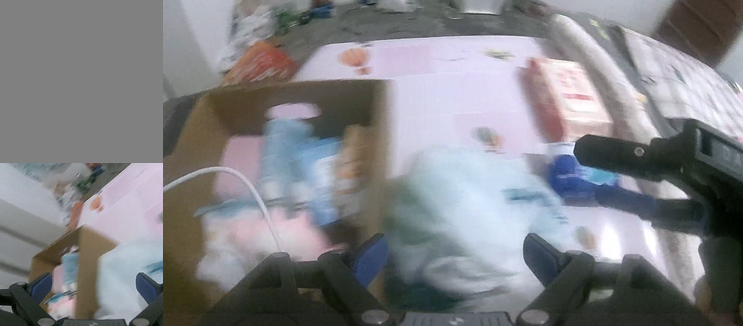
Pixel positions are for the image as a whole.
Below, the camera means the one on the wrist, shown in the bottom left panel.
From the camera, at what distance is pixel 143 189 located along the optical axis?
0.424 m

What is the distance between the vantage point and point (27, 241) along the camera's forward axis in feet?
6.449

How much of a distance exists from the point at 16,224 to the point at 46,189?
0.694 metres

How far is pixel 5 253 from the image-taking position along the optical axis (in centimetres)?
167.6

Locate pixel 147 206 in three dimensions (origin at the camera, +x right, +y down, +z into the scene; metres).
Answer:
(0.173, -0.100, 0.389)

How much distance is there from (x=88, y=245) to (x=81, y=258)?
4.1 cm

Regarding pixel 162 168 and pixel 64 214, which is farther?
pixel 64 214

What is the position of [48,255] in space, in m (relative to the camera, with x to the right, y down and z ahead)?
(-0.117, 0.041, 0.569)

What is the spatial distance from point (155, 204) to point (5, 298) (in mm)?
394

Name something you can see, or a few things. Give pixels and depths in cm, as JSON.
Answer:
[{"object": "open cardboard box", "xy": [87, 243], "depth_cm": 35.3}, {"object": "pink table", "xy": [134, 191], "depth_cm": 44.8}]

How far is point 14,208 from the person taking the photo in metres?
1.680

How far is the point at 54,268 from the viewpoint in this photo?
0.619 meters

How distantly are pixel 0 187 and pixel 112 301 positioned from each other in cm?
184.4

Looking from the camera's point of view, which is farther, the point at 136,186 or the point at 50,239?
the point at 50,239

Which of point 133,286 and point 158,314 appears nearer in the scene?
point 158,314

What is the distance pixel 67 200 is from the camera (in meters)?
2.050

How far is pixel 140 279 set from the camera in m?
0.114

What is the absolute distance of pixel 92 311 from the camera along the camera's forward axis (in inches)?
11.59
